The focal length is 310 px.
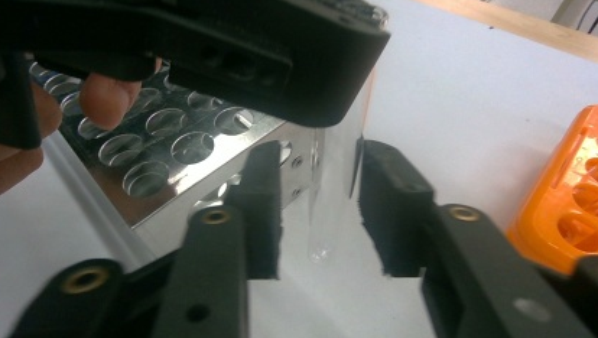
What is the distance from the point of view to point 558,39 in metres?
0.355

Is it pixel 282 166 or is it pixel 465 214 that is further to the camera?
pixel 282 166

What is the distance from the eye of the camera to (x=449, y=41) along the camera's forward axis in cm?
32.1

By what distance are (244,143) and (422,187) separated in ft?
0.279

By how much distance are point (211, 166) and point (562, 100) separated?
11.63 inches

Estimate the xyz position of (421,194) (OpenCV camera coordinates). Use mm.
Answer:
(30, 6, 77)

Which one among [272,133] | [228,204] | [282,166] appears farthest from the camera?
[282,166]

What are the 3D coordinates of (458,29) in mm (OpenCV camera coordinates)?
(170, -149, 334)

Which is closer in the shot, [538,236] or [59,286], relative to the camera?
[59,286]

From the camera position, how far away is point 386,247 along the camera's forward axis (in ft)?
0.278

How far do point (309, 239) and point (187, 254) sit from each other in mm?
132

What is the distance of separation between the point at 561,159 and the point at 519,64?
17.5 cm

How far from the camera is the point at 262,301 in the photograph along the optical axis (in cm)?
16.8

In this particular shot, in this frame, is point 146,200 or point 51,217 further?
point 51,217

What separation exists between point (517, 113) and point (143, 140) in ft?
0.903

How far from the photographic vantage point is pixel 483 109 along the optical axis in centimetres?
25.8

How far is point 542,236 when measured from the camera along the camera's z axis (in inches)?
5.45

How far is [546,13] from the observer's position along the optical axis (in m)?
1.767

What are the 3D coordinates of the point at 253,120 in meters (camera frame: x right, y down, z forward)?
(-0.022, -0.023, 0.150)

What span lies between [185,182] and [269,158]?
0.048 metres

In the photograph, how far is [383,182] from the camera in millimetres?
86

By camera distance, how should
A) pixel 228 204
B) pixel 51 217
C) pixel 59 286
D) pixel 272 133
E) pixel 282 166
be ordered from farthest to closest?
pixel 51 217
pixel 282 166
pixel 272 133
pixel 228 204
pixel 59 286

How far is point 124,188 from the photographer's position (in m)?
0.127
